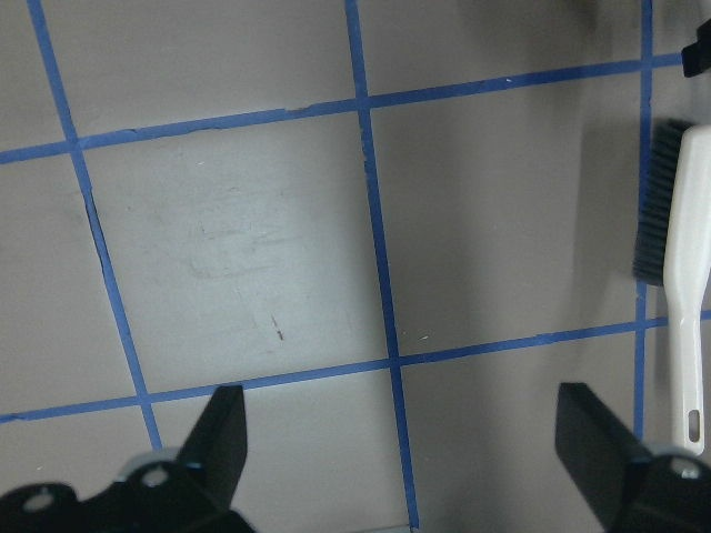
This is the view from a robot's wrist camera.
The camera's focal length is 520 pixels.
The handle seen at (687,255) appears at a camera distance of 42 cm.
Aligning the TCP with the handle seen at (687,255) requires a shift to the right.
